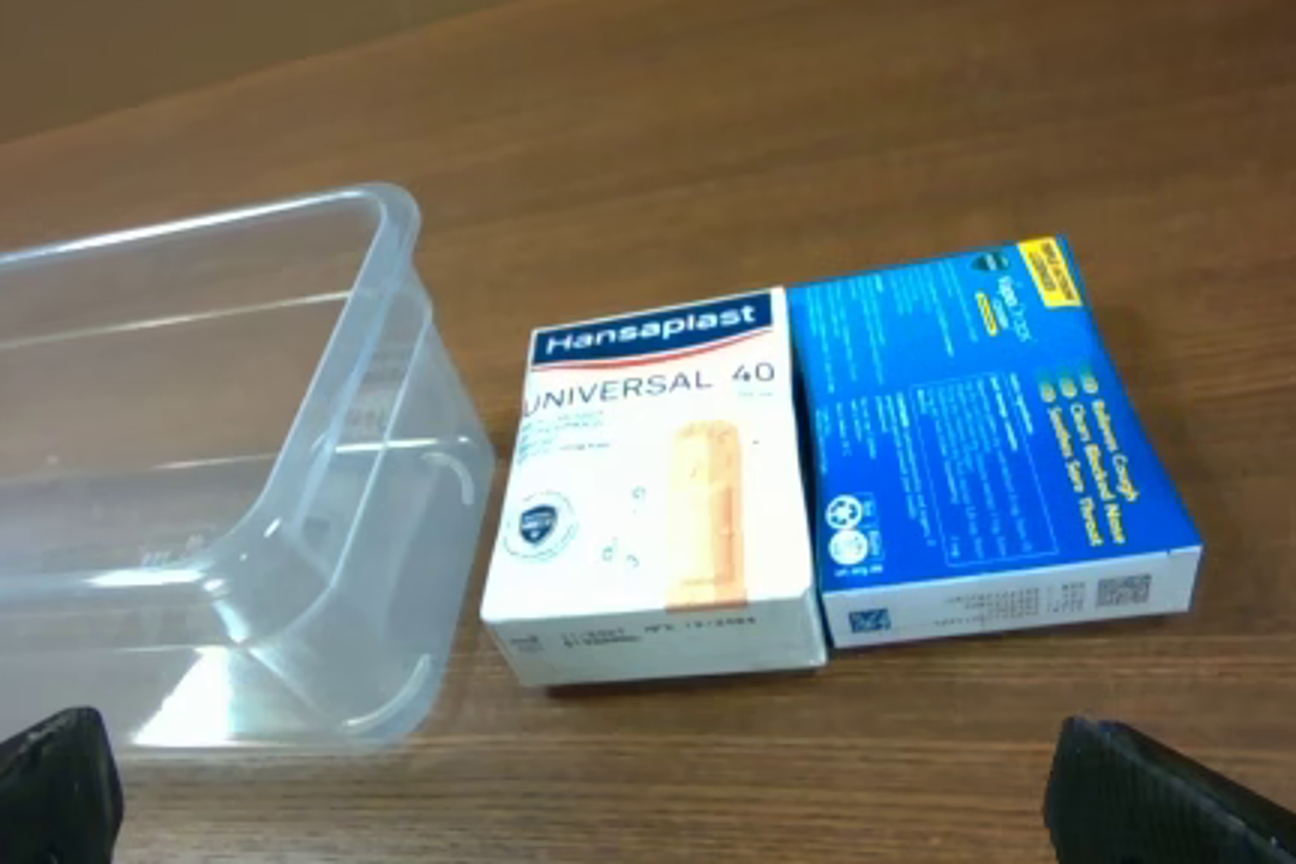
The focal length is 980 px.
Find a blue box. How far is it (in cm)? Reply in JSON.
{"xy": [1000, 523], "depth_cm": 22.1}
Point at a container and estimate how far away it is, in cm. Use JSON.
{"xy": [73, 472], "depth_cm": 38.3}
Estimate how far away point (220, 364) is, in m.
0.325
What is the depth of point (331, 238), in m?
0.281
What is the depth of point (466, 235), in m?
0.426
